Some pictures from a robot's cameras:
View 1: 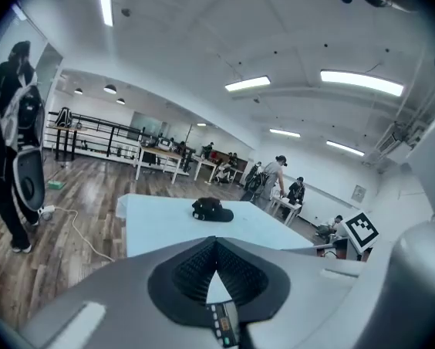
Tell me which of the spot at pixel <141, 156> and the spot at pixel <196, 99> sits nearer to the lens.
the spot at pixel <141, 156>

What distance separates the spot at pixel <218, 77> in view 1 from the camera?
3.13 m

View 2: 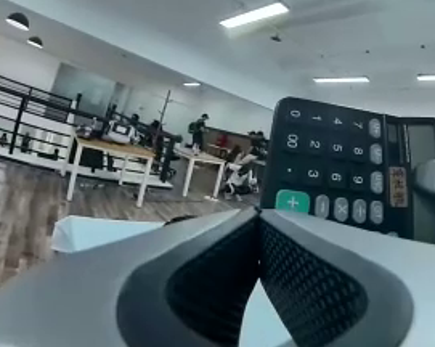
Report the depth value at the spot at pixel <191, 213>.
3.71 m

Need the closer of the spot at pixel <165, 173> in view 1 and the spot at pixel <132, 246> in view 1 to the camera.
the spot at pixel <132, 246> in view 1

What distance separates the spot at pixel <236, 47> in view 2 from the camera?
4.67 m

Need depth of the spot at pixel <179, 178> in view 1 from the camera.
3.55 m

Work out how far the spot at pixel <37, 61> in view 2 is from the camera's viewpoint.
6.22 m

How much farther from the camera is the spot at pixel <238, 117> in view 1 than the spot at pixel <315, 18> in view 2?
1.52 m

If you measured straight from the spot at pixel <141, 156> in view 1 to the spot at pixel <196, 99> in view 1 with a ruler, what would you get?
2.57 m

